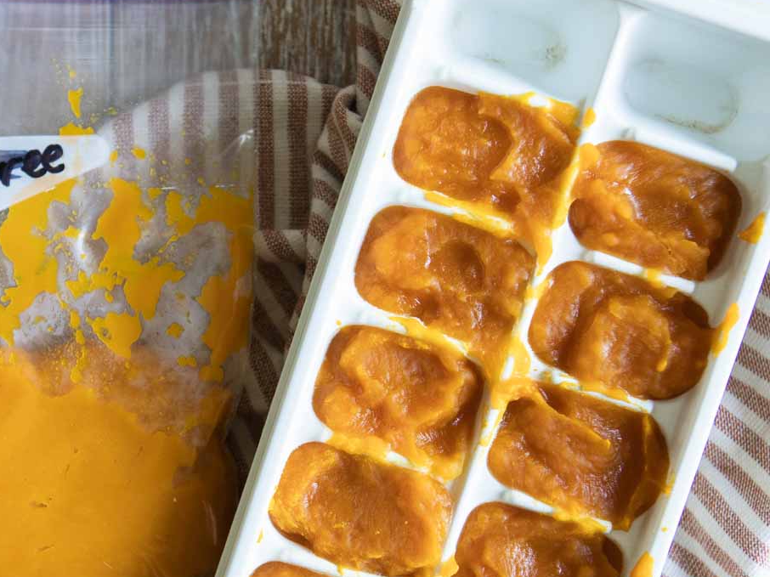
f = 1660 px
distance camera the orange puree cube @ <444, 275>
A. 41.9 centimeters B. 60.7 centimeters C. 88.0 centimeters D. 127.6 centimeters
A
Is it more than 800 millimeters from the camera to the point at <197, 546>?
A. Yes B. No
B
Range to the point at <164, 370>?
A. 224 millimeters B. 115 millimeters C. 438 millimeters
C
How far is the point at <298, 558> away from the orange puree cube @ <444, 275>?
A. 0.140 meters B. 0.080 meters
B
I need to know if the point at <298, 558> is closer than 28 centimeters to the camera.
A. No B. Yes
A
